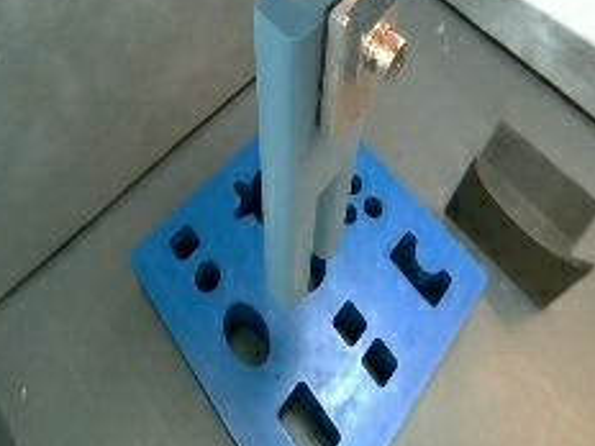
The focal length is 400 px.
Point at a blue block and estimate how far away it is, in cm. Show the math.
Location: (344, 367)
Endpoints: (211, 400), (425, 209)
Size in pixels = √((425 - 211)² + (400 - 209)²) = 287 px
Physical size ≈ 23.0 cm
Distance = focal length × physical size / size in pixels = 400 × 23.0 / 287 = 32.1 cm
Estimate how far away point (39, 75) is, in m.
0.372
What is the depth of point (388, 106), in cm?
50.5
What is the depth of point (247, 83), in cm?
50.8
